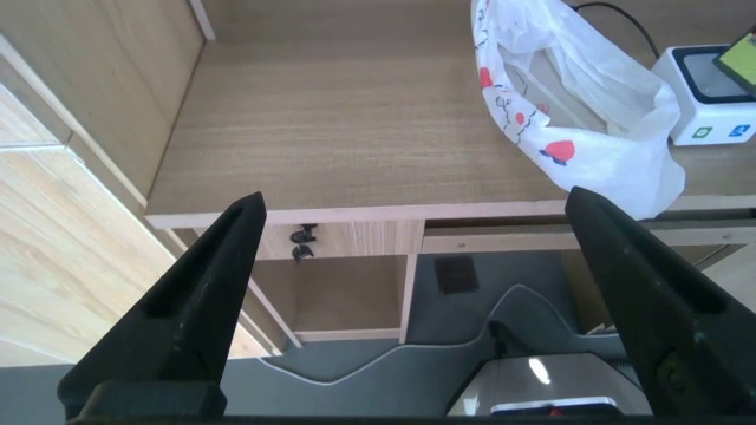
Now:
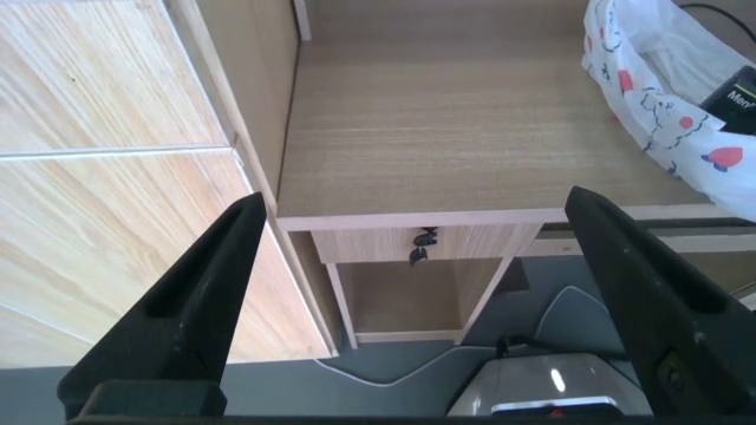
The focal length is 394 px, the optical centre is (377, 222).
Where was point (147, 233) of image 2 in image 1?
[18, 231]
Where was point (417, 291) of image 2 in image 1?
[359, 289]
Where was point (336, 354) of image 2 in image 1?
[278, 353]
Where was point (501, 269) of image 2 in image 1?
[410, 267]
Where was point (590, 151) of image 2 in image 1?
[467, 148]
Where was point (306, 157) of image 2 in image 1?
[185, 156]
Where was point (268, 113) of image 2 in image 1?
[133, 113]
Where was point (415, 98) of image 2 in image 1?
[305, 97]
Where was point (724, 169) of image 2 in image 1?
[563, 162]
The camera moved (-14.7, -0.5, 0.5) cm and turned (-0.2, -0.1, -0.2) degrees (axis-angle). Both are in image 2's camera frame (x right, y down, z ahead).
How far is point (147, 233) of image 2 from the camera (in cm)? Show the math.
Match in image 1: (18, 231)
Lens distortion: small
Corrected for the turn = (18, 231) rotated by (0.2, 0.1, 0.2) degrees = (19, 228)
Shift in x = 19 - 147 = -128 px
Pixels from centre = 19 - 377 = -358 px
Depth = (focal length · move right - pixels from centre · move ahead) / shift = (394 · (-14.7) - (-358) · 0.5) / (-128) = (-5791.8 - (-179)) / (-128) = -5612.8 / (-128) = 43.9 cm
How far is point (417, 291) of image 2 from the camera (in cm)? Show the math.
Match in image 1: (359, 289)
Lens distortion: small
Corrected for the turn = (359, 289) rotated by (0.2, 0.1, 0.2) degrees = (359, 288)
Shift in x = 359 - 417 = -58 px
Pixels from centre = 359 - 377 = -18 px
Depth = (focal length · move right - pixels from centre · move ahead) / shift = (394 · (-14.7) - (-18) · 0.5) / (-58) = (-5791.8 - (-9)) / (-58) = -5782.8 / (-58) = 99.7 cm
